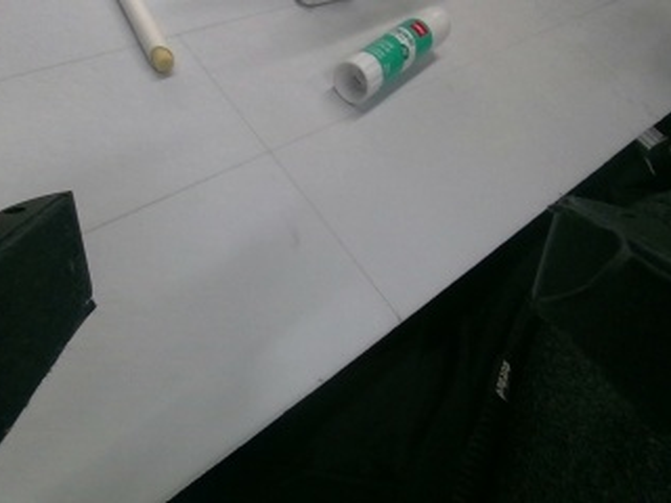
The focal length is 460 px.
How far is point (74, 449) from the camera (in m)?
0.156
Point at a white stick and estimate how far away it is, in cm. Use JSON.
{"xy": [152, 40], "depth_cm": 23.6}
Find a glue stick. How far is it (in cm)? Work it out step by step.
Pixel: (368, 70)
Endpoints: (382, 38), (404, 71)
Size in pixels = √((404 − 382)² + (71 − 38)²) = 40 px
Physical size ≈ 2.3 cm
Distance from the camera = focal length × physical size / size in pixels = 460 × 2.3 / 40 = 26.4 cm
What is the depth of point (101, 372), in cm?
17.0
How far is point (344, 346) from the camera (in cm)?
19.9
